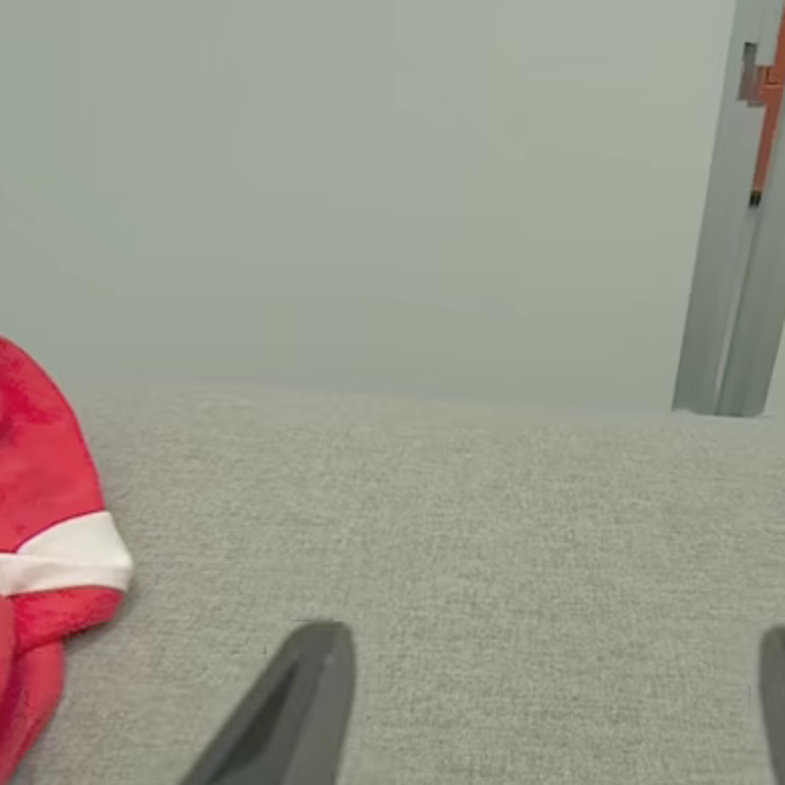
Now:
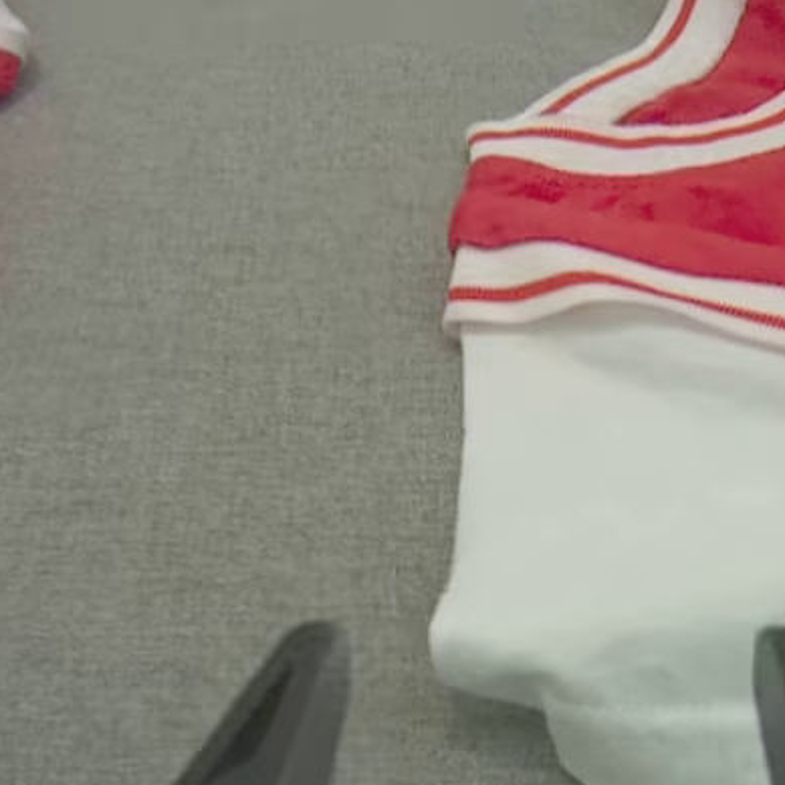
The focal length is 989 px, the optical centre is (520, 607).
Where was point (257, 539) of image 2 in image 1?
out of view
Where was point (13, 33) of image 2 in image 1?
[120, 569]
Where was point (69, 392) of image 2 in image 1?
out of view
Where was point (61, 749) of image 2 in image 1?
out of view
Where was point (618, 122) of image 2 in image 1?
hidden
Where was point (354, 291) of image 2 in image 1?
out of view
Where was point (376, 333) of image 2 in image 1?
out of view
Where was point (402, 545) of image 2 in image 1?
out of view
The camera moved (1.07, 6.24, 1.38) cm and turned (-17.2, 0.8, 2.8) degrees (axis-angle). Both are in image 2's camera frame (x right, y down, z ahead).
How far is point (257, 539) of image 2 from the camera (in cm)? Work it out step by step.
Same point in image 1: out of view, so can't triangulate
Estimated depth ~ 17.8 cm
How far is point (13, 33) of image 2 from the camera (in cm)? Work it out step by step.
Same point in image 1: (120, 569)
Lens distortion: too large to triangulate
Estimated depth ~ 25.6 cm
